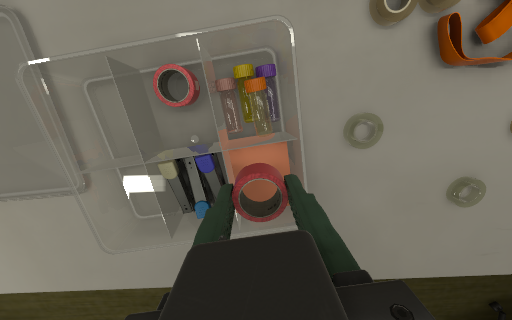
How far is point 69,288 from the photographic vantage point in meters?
0.325

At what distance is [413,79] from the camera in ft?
0.755

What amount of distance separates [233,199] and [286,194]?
0.134 feet

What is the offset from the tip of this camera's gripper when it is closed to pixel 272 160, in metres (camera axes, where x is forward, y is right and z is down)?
(0.061, 0.016, -0.024)

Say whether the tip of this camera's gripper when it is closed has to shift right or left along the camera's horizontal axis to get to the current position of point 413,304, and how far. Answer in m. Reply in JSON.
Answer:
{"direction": "right", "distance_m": 0.036}

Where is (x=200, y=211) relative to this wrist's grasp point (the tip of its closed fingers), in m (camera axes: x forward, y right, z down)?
(0.075, -0.073, 0.040)

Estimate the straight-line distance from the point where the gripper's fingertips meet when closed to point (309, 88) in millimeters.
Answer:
142

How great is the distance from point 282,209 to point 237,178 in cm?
4.3

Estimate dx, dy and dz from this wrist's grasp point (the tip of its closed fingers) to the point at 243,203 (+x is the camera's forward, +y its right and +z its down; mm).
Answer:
(-9, -13, 12)

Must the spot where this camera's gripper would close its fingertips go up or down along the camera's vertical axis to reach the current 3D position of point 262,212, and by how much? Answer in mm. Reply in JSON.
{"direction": "down", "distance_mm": 19}

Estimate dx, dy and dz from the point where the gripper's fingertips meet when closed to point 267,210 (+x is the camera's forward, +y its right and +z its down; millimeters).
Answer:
(-7, 6, 18)

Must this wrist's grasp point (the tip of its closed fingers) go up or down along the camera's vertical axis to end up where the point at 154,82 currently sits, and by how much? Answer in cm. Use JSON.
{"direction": "up", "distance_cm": 10.6}

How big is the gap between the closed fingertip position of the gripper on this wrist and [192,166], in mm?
108

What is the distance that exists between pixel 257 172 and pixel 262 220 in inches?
1.62

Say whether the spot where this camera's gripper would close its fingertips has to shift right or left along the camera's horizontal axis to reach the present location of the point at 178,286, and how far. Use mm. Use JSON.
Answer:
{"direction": "left", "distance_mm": 18}

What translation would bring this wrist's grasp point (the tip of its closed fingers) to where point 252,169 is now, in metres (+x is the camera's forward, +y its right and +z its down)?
(-0.015, -0.006, -0.017)

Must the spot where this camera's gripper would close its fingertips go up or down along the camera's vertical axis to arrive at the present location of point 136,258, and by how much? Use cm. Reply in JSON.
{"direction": "down", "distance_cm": 13.3}

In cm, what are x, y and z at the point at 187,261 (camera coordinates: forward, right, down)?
(4.4, -1.5, 2.3)

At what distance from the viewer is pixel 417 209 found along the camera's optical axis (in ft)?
0.935

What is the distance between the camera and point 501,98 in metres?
0.238
